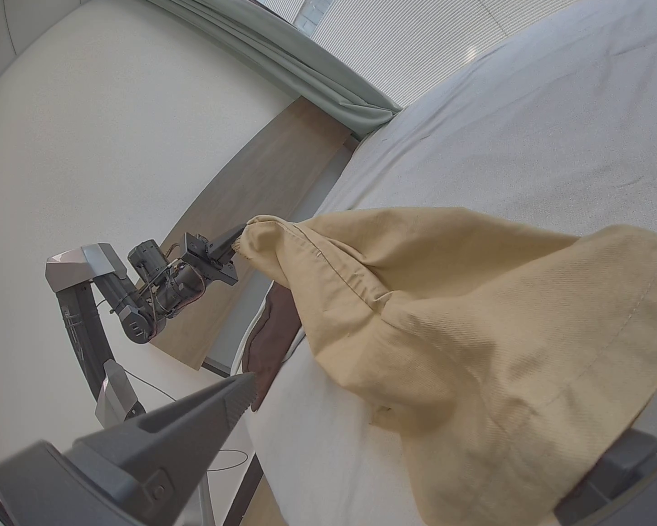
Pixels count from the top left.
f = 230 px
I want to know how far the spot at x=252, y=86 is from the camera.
approx. 1.178m
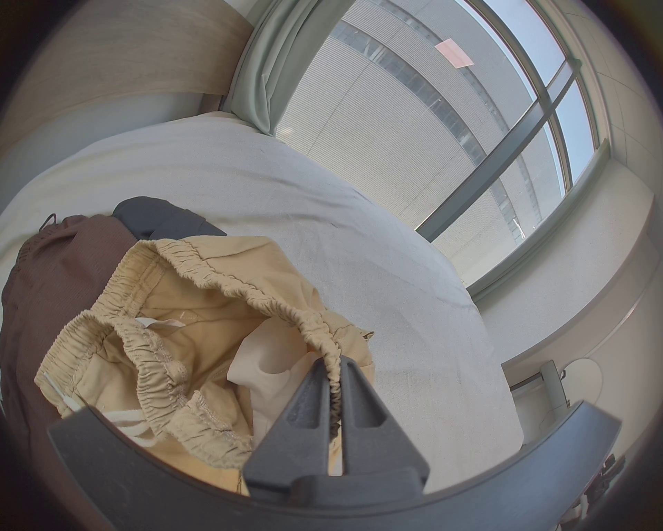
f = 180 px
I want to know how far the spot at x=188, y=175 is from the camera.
approx. 0.275m
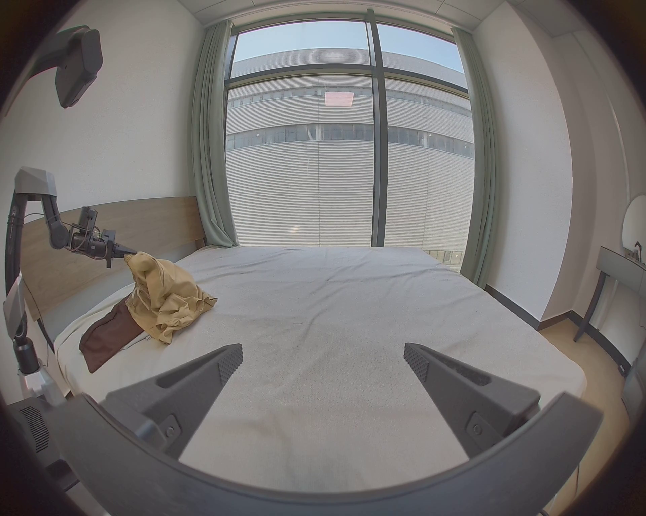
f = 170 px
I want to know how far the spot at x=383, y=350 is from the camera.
approx. 0.406m
